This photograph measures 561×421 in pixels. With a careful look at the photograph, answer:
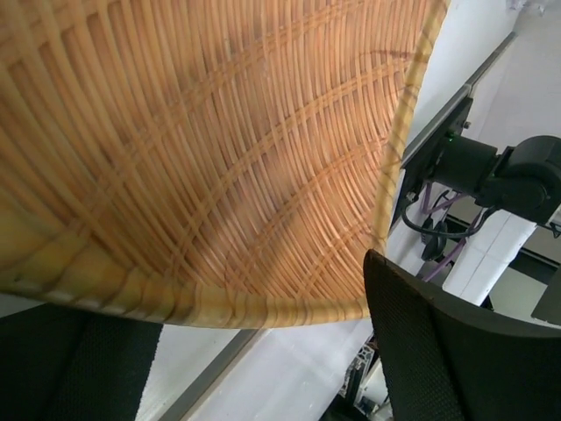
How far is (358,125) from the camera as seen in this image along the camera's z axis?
0.196 m

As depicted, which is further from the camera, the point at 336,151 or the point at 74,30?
the point at 336,151

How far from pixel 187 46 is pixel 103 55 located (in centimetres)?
2.8

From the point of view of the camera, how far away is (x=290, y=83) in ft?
0.512

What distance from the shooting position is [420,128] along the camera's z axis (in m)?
0.362

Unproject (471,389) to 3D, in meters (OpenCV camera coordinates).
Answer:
(0.036, 0.033, 0.064)

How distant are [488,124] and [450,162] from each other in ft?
1.135

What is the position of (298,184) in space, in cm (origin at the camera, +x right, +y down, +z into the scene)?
(0.9, -1.5, 18.1)

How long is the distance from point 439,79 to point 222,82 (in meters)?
0.292

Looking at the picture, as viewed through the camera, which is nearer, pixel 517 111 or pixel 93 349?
pixel 93 349

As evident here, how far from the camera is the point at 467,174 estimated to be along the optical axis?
1.295ft

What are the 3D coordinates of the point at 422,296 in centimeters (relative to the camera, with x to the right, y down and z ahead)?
(3.7, 2.2, 9.0)

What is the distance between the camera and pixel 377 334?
12.5cm

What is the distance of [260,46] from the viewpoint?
136 mm

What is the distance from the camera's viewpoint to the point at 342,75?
0.588ft

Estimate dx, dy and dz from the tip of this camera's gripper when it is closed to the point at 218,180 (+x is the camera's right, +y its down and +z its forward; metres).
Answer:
(-0.020, -0.031, -0.006)

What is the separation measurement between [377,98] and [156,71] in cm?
13.4

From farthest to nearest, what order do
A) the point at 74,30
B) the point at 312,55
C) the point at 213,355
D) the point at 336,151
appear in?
the point at 213,355, the point at 336,151, the point at 312,55, the point at 74,30

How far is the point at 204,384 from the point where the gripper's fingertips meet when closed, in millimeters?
131

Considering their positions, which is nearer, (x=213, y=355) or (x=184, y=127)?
(x=184, y=127)

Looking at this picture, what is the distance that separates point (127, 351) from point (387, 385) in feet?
0.277

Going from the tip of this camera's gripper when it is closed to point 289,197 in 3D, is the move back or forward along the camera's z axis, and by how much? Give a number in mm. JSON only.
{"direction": "forward", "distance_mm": 30}

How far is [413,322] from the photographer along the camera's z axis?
0.301ft

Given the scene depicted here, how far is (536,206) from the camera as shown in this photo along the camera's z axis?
1.163 ft

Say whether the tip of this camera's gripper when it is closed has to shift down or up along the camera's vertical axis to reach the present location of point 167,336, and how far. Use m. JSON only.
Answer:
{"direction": "down", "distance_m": 0.044}

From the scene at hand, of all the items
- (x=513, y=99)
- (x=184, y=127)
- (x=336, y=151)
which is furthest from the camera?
(x=513, y=99)

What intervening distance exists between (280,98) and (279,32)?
0.027m
